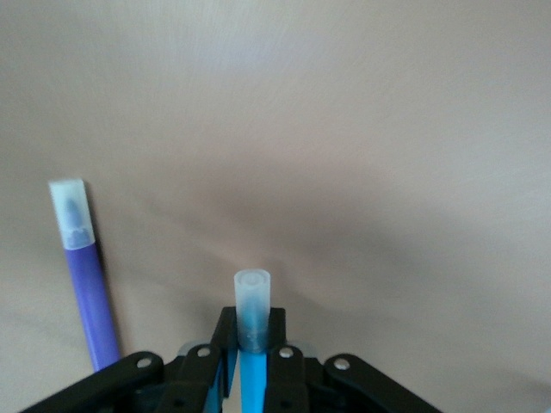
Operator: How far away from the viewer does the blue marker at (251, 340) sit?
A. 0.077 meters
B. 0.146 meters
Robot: B
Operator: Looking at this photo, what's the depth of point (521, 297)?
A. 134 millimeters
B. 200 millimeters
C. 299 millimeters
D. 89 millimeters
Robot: B
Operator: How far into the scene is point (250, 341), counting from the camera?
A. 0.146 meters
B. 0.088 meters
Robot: A
